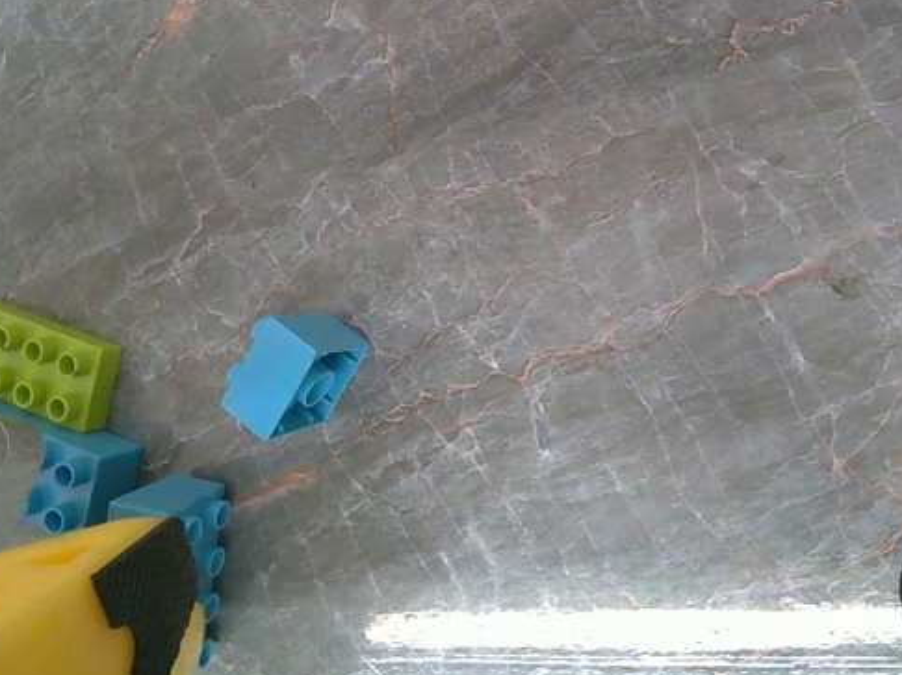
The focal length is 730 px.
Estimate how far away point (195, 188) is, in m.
0.254
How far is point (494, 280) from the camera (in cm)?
22.5
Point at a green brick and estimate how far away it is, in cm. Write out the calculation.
Position in the image: (19, 358)
Edge pixels: (18, 407), (50, 322)
Size in pixels = √((50 - 18)² + (407 - 322)²) = 91 px
Real size ≈ 3.2 cm
Distance from the camera = focal length × real size / size in pixels = 730 × 3.2 / 91 = 25.7 cm
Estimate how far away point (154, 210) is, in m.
0.258
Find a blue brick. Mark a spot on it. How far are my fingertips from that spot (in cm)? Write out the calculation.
Where the fingertips would meet: pixel (546, 552), depth ≈ 9.3 cm
Blue brick: pixel (296, 373), depth ≈ 20.7 cm
Forward = object depth - fingertip depth = 20.7 - 9.3 = 11.4 cm
Right of the fingertips ≈ -7.1 cm
Down from the fingertips ≈ -0.8 cm
Straight-line distance = √(forward² + right² + down²) = √(11.4² + (-7.1)² + (-0.8)²) = 13.5 cm
